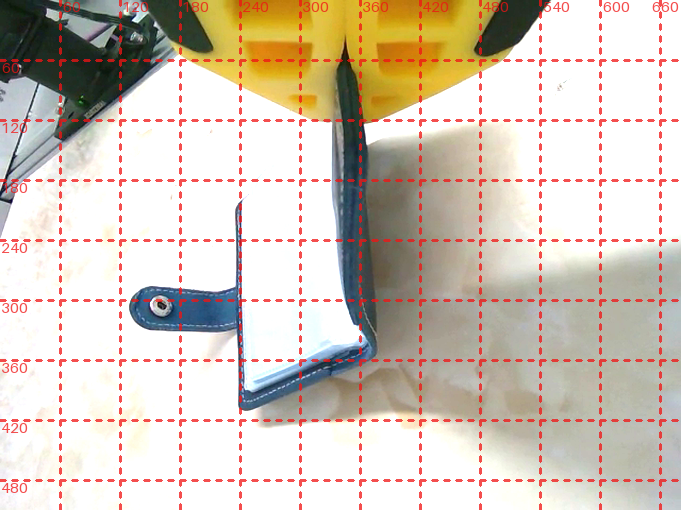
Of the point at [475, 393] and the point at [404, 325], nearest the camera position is the point at [475, 393].
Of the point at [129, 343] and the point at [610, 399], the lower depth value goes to the point at [610, 399].
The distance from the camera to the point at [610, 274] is 4.5 inches.
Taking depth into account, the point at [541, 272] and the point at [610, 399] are 1.5 inches apart.
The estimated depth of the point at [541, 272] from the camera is 4.9 inches.
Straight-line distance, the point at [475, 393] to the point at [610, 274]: 2.0 inches.
